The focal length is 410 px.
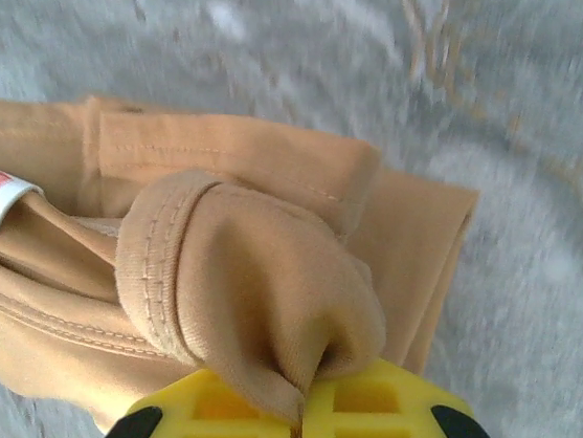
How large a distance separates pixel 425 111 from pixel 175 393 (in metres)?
0.155

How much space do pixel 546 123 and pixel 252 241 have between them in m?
0.148

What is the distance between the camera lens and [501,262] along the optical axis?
0.164 metres

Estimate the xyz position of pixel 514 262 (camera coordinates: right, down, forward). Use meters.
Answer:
(0.089, 0.017, 0.162)

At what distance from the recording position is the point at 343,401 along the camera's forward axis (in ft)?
0.240

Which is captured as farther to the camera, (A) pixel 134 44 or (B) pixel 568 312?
(A) pixel 134 44

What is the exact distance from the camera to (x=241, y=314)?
0.225 ft

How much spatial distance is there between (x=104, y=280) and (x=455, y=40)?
168mm

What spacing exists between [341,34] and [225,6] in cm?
7.2

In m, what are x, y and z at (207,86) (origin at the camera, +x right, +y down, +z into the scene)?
(-0.046, -0.073, 0.223)

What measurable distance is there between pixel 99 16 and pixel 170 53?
6.8cm

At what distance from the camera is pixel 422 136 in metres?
0.178

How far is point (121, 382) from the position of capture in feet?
0.364

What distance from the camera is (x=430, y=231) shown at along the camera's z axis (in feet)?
0.542

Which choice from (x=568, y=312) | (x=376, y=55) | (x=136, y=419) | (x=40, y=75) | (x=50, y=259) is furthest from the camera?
(x=40, y=75)

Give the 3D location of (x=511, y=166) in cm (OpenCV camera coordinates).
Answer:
(8.9, -2.2, 16.4)

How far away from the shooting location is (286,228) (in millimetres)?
70

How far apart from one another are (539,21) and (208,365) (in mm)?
183

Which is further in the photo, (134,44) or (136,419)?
(134,44)

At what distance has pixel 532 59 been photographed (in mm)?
164

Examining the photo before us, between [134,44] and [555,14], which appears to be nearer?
[555,14]

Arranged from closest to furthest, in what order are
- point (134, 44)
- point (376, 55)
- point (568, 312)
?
point (568, 312)
point (376, 55)
point (134, 44)

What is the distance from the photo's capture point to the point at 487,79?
0.170 meters
